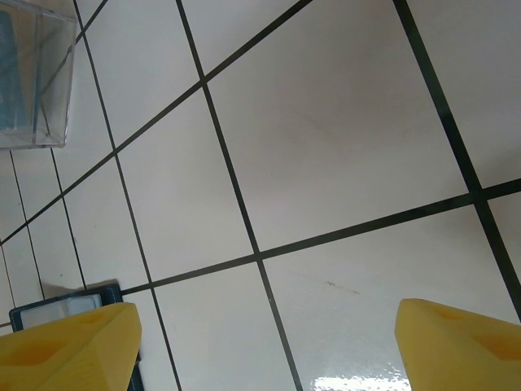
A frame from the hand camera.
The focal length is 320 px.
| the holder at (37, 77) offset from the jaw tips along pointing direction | 20.0 cm |
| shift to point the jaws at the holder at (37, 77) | Left by 18.0 cm, up by 4.6 cm |
